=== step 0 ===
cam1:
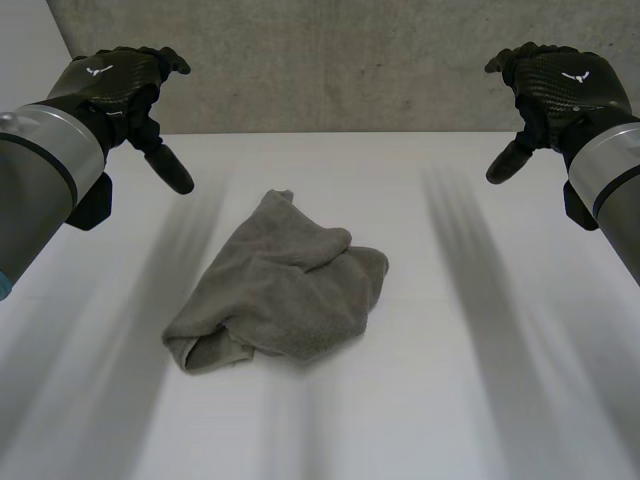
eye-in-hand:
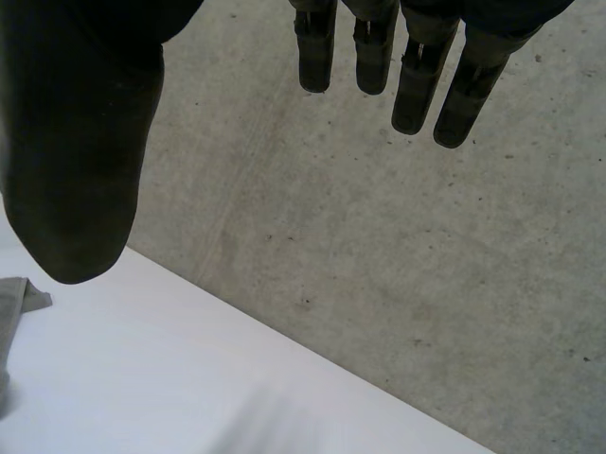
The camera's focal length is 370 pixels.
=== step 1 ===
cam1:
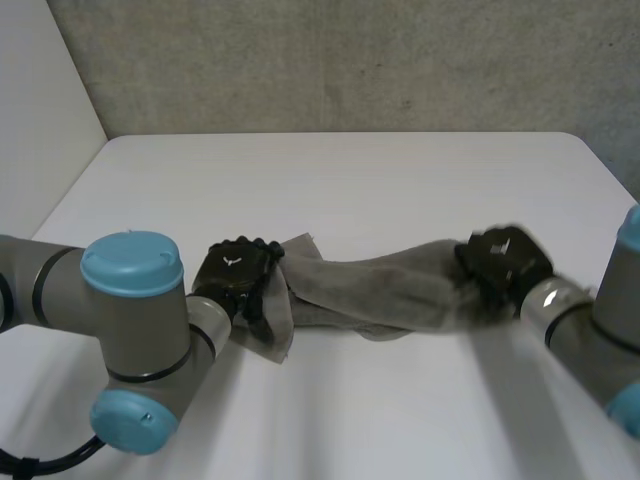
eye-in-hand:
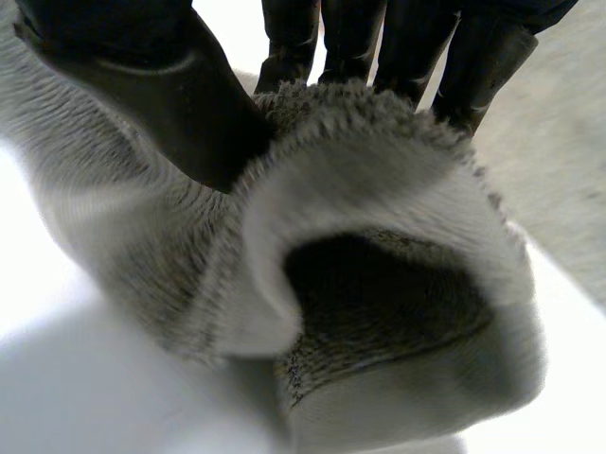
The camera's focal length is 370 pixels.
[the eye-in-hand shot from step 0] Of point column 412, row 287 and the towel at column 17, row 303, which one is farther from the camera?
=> Point column 412, row 287
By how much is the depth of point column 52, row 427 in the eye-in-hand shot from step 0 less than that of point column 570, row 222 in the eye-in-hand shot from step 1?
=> 21.1 centimeters
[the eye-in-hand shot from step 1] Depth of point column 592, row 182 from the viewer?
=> 53.5 centimeters
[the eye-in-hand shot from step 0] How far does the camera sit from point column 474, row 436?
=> 61.7 centimeters
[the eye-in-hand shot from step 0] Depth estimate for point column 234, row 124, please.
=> 68.3 centimeters
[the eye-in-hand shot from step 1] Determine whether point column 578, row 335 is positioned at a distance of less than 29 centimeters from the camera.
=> Nope
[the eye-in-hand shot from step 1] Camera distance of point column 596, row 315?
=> 53.9 centimeters
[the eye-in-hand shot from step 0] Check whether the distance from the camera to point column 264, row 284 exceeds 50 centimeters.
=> Yep
